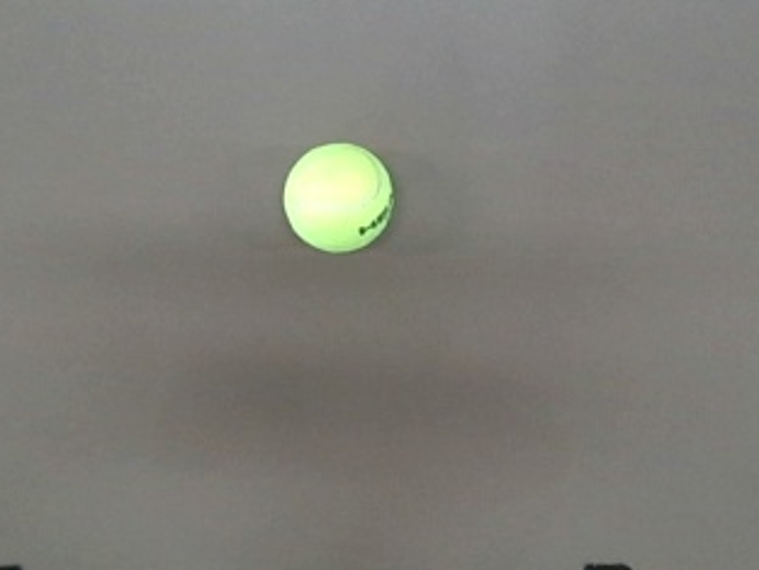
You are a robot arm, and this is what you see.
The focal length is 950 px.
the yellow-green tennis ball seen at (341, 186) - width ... 6.3 cm.
